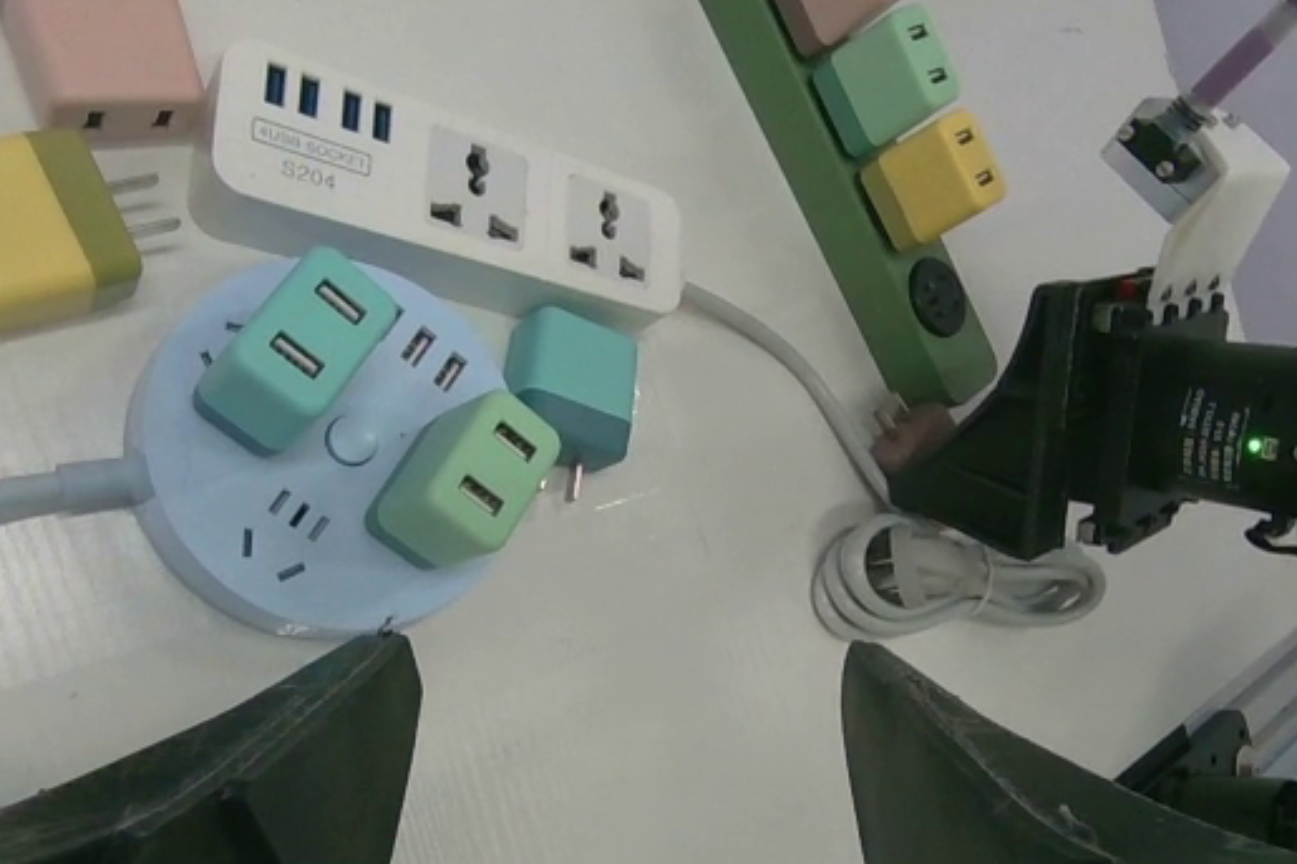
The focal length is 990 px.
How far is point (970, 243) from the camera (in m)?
0.506
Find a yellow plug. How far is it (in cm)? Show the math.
Pixel: (935, 177)
Opposite edges: (880, 213), (988, 149)
Span in the image = sqrt((988 - 880)^2 + (213 - 149)^2) = 126 px
Real span: about 4.8 cm
Distance from the camera = focal length * real span / span in the image = 990 * 4.8 / 126 = 37.7 cm
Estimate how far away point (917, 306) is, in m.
0.427
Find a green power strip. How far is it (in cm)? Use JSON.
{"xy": [940, 358], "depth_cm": 43.4}
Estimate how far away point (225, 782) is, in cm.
8.8
